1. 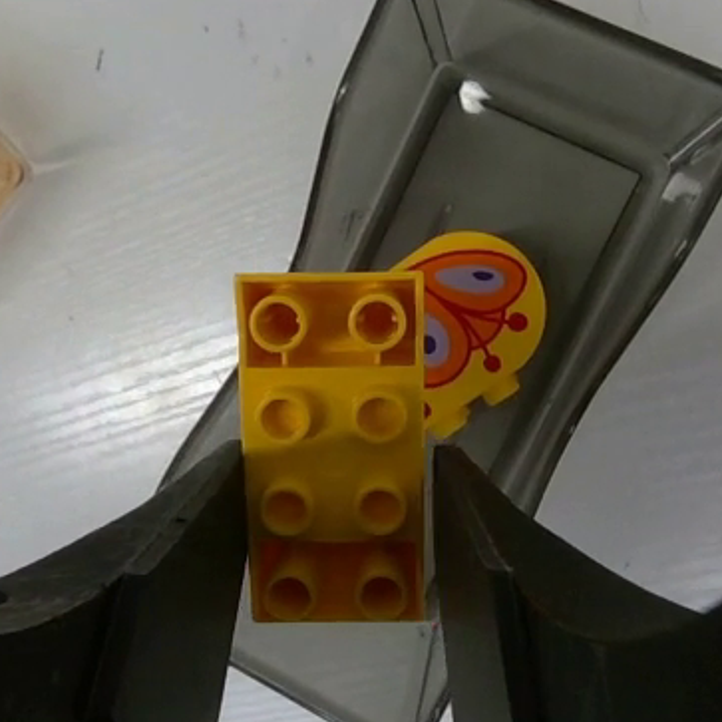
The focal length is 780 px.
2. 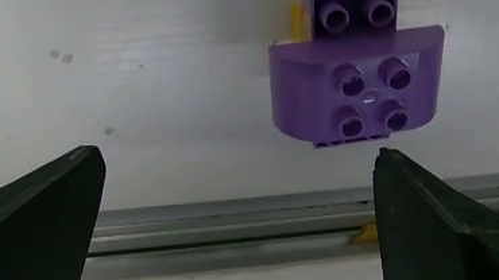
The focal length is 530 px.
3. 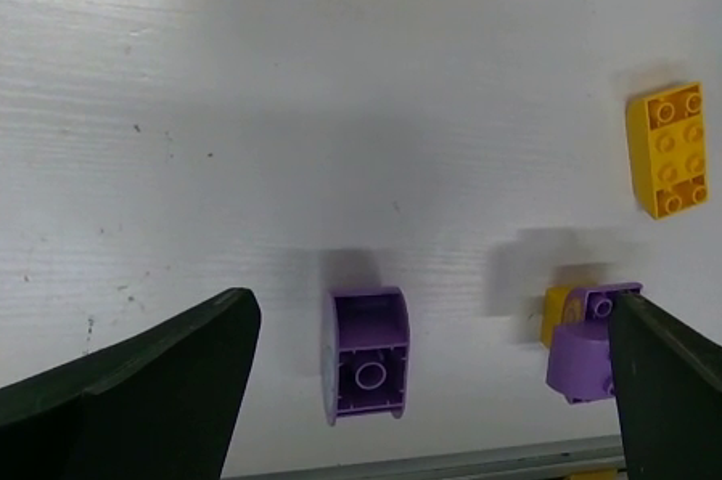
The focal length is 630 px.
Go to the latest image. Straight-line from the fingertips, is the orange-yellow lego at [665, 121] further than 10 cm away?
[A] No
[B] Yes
[B] Yes

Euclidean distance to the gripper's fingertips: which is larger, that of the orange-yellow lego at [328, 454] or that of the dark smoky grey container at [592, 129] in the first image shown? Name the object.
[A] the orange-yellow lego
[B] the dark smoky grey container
[B] the dark smoky grey container

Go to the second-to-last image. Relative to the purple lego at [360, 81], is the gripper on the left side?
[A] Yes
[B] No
[A] Yes

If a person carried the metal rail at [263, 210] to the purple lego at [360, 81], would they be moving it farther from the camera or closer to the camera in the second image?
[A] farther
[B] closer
[B] closer

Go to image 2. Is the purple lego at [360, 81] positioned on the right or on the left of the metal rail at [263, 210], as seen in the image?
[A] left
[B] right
[B] right

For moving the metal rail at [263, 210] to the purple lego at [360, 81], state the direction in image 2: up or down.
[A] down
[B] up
[B] up

